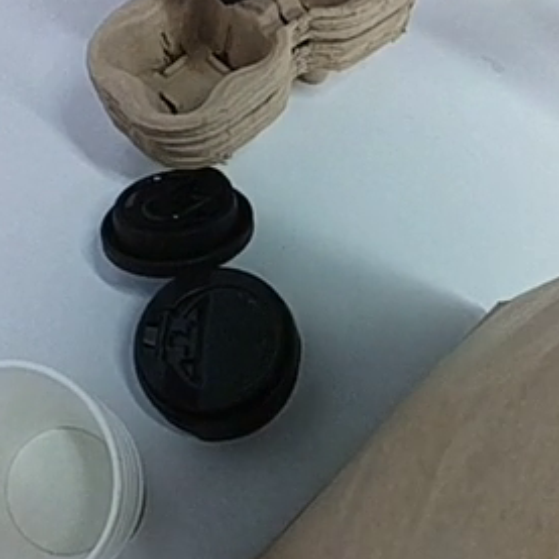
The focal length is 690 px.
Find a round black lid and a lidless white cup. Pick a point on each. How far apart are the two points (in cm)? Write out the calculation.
Round black lid: at (216, 346), depth: about 35.2 cm
Lidless white cup: at (23, 473), depth: about 30.2 cm
Gap in the image plane: about 10.9 cm
Depth gap = 35.2 - 30.2 = 5.0 cm
Distance = sqrt(gap in the image plane^2 + depth gap^2) = sqrt(10.9^2 + 5.0^2) = 12.0 cm
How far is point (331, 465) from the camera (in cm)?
38.3
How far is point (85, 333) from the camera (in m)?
0.38
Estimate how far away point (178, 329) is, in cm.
35.3
